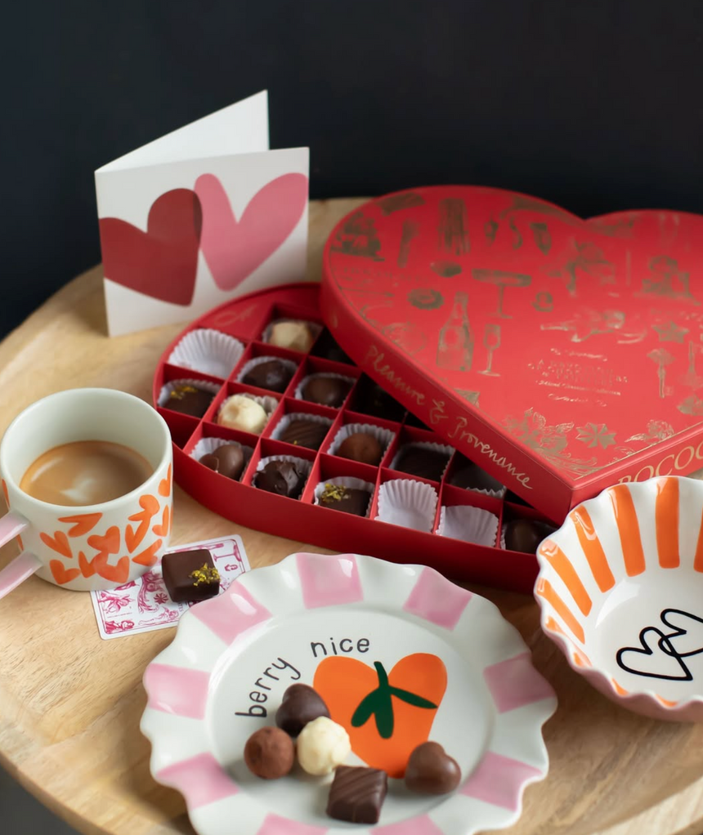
Is the greeting card seen at column 200, row 218's width under 19cm?
Answer: yes
How far from the camera would you say the greeting card seen at column 200, row 218 is? Reply in plain English.
Answer: Along the camera's viewing axis, the greeting card seen at column 200, row 218 is 79.2cm out.
Along its longest axis, how long is the white pleated paper cup seen at column 208, row 352? Reply in plain English.
Answer: End to end, the white pleated paper cup seen at column 208, row 352 spans about 3.8cm.
Work out how far the white pleated paper cup seen at column 208, row 352 is from the camera's viewpoint. Reply in plain English.
Answer: The image puts the white pleated paper cup seen at column 208, row 352 at a depth of 80.4cm.
